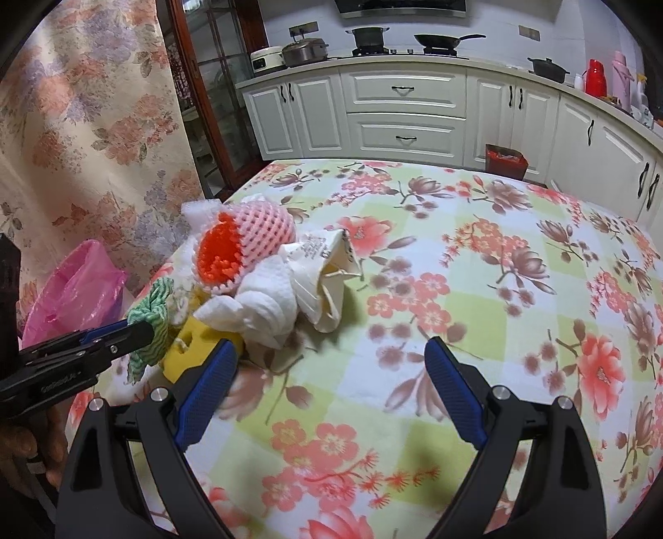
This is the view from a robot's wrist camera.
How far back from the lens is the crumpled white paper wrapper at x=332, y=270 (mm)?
Approximately 180 millimetres
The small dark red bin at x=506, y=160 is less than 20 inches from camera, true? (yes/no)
No
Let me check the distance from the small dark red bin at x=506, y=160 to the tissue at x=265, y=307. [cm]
Approximately 144.0 centimetres
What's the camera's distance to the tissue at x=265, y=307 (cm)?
Approximately 16.2 centimetres
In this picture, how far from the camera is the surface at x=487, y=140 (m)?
Approximately 1.152 metres
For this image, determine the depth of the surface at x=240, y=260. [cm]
Approximately 18.3 centimetres
